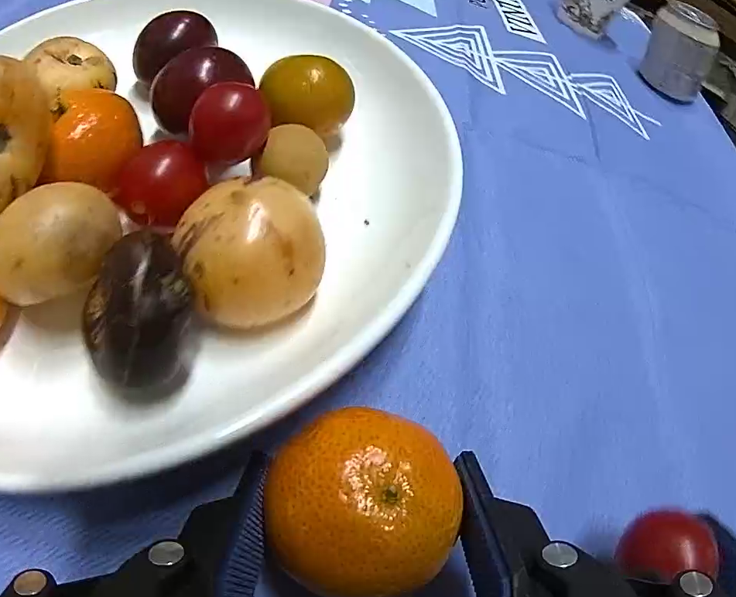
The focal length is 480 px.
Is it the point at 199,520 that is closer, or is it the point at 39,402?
the point at 199,520

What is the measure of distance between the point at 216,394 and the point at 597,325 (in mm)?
148

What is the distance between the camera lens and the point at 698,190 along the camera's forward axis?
0.271 metres

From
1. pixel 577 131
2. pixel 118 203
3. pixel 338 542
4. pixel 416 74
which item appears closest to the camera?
pixel 338 542

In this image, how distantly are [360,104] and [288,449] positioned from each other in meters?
0.155

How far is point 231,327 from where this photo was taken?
0.415 ft

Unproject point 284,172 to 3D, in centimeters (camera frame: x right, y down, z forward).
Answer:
(-2.7, -4.2, 15.0)

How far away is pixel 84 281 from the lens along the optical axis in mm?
109

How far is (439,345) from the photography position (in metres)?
0.159

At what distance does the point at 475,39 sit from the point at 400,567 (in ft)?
1.111

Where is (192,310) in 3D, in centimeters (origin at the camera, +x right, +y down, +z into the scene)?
(-4.2, 0.2, 10.9)

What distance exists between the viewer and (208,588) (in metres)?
0.066

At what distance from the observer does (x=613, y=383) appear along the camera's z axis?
0.166m

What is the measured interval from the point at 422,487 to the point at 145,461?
5.8 centimetres

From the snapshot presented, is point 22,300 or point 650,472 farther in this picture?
point 650,472

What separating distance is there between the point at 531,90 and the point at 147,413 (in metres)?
0.288

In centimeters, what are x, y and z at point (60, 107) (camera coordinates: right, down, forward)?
(-9.9, -6.5, 12.3)

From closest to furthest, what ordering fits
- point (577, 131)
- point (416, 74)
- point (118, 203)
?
point (118, 203) < point (416, 74) < point (577, 131)

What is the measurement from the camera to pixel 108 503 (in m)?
0.108

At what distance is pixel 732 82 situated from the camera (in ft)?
3.579

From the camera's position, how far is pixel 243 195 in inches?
4.64

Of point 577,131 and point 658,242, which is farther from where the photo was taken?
point 577,131

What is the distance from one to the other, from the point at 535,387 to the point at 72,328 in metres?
0.155
